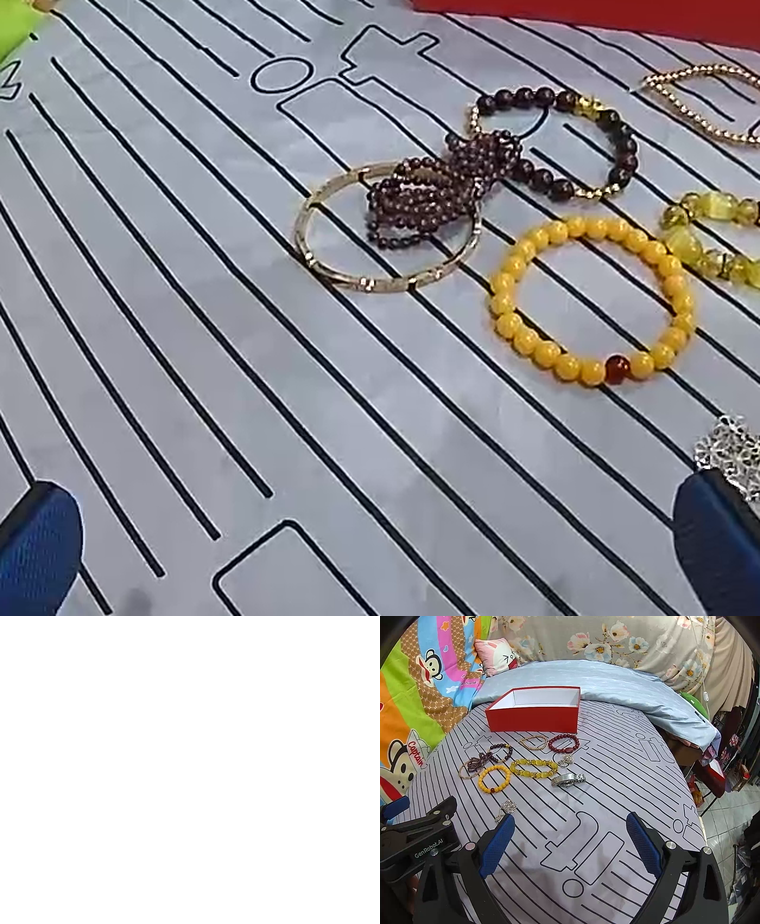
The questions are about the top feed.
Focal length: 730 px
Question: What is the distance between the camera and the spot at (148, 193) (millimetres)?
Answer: Maybe 261 millimetres.

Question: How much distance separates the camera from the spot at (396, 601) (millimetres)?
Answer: That's 175 millimetres.

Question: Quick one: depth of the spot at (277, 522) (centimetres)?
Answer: It's roughly 18.9 centimetres from the lens.

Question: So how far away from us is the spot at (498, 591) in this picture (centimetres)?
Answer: 17.4 centimetres or so.

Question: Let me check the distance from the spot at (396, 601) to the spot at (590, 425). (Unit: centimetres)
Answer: Approximately 7.3 centimetres.

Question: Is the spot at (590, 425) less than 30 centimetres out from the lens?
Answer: yes

